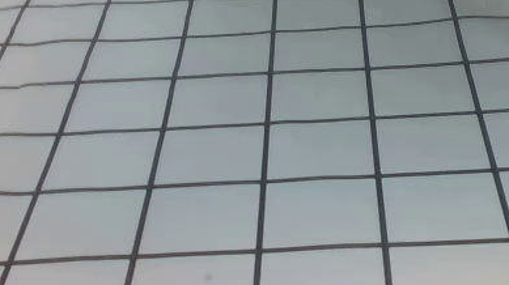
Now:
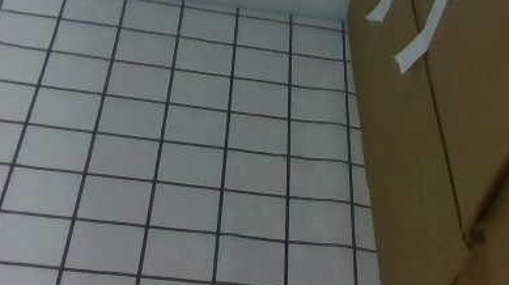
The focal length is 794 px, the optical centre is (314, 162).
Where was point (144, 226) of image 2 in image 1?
out of view
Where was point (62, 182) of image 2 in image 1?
out of view
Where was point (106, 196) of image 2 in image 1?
out of view
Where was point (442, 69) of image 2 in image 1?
out of view
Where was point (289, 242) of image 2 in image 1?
out of view
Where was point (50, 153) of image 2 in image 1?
out of view
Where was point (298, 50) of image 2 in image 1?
out of view
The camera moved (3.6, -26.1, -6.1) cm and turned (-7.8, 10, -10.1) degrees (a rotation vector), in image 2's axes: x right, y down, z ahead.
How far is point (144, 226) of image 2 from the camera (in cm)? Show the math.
Same point in image 1: out of view, so can't triangulate
Depth by eye ≈ 52.9 cm
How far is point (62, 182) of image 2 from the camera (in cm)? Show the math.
Same point in image 1: out of view, so can't triangulate
Depth by eye ≈ 54.1 cm
